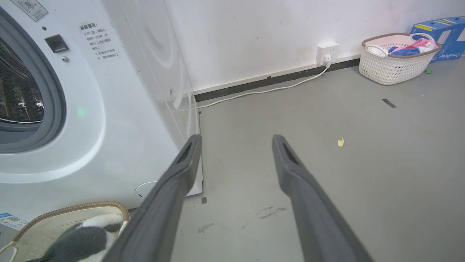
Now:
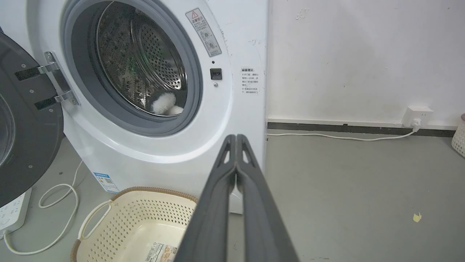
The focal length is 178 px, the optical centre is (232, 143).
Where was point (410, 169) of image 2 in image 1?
[331, 103]
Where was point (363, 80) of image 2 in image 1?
[270, 26]
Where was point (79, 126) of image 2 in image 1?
out of view
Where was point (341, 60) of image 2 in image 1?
[243, 8]
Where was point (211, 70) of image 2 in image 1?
[47, 40]
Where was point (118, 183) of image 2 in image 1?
[26, 217]
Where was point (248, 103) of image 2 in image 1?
[115, 72]
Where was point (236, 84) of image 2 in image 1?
[85, 49]
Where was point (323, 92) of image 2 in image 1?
[237, 48]
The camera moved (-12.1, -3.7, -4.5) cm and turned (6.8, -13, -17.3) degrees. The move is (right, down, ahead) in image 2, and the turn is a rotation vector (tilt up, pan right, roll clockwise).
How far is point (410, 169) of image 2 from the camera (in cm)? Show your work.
Match in image 1: (331, 103)
Lens distortion: too large to triangulate
Depth ≈ 74.2 cm
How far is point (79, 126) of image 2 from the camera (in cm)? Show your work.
Match in image 1: out of view, so can't triangulate
Depth ≈ 55.5 cm
